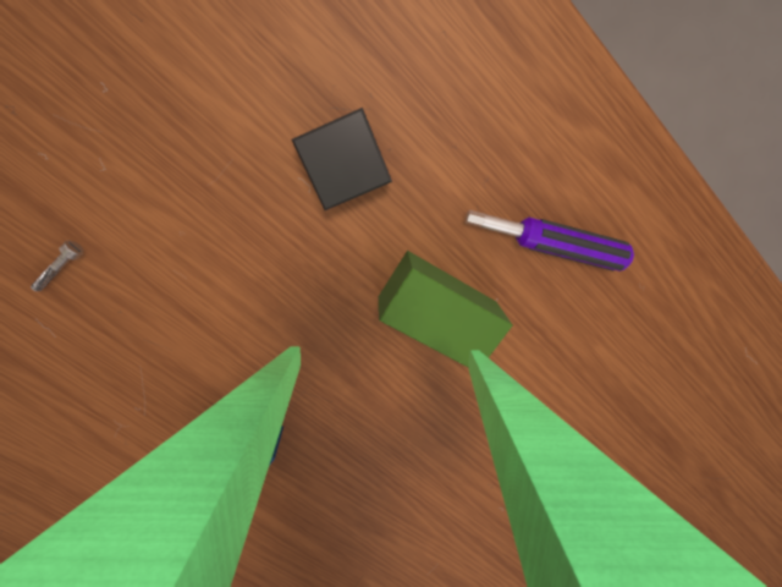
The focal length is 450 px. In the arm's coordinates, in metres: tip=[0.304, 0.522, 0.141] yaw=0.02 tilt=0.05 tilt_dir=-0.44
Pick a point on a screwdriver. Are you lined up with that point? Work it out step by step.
Screwdriver: at (560, 240)
Spot straight below the gripper: (378, 253)
Error right in the picture ≈ 0.106 m
Error up in the picture ≈ 0.015 m
Picture right, in the arm's axes = (cos(yaw), sin(yaw)) = (cos(0.02), sin(0.02)) = (1.000, 0.020)
Picture up, in the arm's axes = (-sin(yaw), cos(yaw)) = (-0.020, 1.000)
Move = error right × picture right + error up × picture up = 0.106 × (1.000, 0.020) + 0.015 × (-0.020, 1.000) = (0.106, 0.017) m
Goal = tip + move = (0.304, 0.522) + (0.106, 0.017) = (0.410, 0.539) m
Length of the move = √(0.106² + 0.017²) = 0.107 m
Lined up (within 0.02 m)? 0.107 ≥ 0.02, so no
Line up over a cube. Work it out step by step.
Cube: at (342, 159)
Spot straight below the gripper: (378, 253)
Error right in the picture ≈ -0.020 m
Error up in the picture ≈ 0.059 m
Picture right, in the arm's axes = (cos(yaw), sin(yaw)) = (cos(0.02), sin(0.02)) = (1.000, 0.020)
Picture up, in the arm's axes = (-sin(yaw), cos(yaw)) = (-0.020, 1.000)
Move = error right × picture right + error up × picture up = -0.020 × (1.000, 0.020) + 0.059 × (-0.020, 1.000) = (-0.021, 0.059) m
Goal = tip + move = (0.304, 0.522) + (-0.021, 0.059) = (0.283, 0.581) m
Length of the move = √((-0.021)² + 0.059²) = 0.063 m
Lined up before the move (within 0.02 m)? 0.063 ≥ 0.02, so no
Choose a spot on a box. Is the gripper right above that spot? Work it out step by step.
Box: at (441, 311)
Spot straight below the gripper: (378, 253)
Error right in the picture ≈ 0.036 m
Error up in the picture ≈ -0.022 m
Picture right, in the arm's axes = (cos(yaw), sin(yaw)) = (cos(0.02), sin(0.02)) = (1.000, 0.020)
Picture up, in the arm's axes = (-sin(yaw), cos(yaw)) = (-0.020, 1.000)
Move = error right × picture right + error up × picture up = 0.036 × (1.000, 0.020) + (-0.022) × (-0.020, 1.000) = (0.036, -0.021) m
Goal = tip + move = (0.304, 0.522) + (0.036, -0.021) = (0.340, 0.501) m
Length of the move = √(0.036² + (-0.021)²) = 0.042 m
Lined up (within 0.02 m)? 0.042 ≥ 0.02, so no
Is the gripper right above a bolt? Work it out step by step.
Bolt: at (59, 263)
Spot straight below the gripper: (378, 253)
Error right in the picture ≈ -0.190 m
Error up in the picture ≈ -0.006 m
Picture right, in the arm's axes = (cos(yaw), sin(yaw)) = (cos(0.02), sin(0.02)) = (1.000, 0.020)
Picture up, in the arm's axes = (-sin(yaw), cos(yaw)) = (-0.020, 1.000)
Move = error right × picture right + error up × picture up = -0.190 × (1.000, 0.020) + (-0.006) × (-0.020, 1.000) = (-0.190, -0.010) m
Goal = tip + move = (0.304, 0.522) + (-0.190, -0.010) = (0.114, 0.512) m
Length of the move = √((-0.190)² + (-0.010)²) = 0.190 m
Lined up (within 0.02 m)? 0.190 ≥ 0.02, so no
